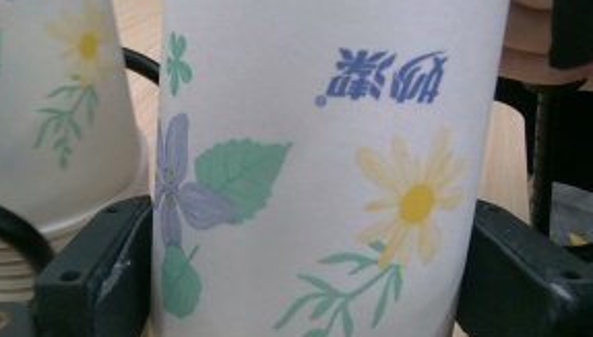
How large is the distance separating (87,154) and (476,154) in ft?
0.29

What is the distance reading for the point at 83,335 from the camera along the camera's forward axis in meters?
0.06

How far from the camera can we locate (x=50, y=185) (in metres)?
0.10

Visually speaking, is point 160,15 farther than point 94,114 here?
Yes

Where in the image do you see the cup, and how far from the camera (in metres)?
(313,205), 0.054 metres

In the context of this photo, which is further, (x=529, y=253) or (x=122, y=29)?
(x=122, y=29)

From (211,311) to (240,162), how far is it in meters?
0.02

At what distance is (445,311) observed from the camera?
6.7 cm

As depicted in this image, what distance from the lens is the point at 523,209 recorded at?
0.36 meters

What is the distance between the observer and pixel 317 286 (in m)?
0.06

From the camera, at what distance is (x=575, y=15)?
0.248 feet

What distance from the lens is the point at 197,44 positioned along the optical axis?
5.5 cm

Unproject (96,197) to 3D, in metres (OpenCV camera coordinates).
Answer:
(-0.053, 0.008, 0.115)

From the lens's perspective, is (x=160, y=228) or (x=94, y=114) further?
(x=94, y=114)

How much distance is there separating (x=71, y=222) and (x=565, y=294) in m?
0.11

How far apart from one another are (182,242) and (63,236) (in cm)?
6.7

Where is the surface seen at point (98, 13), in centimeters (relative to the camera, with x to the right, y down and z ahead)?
(-4.5, -3.5, 9.9)

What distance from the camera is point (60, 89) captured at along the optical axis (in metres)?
0.10
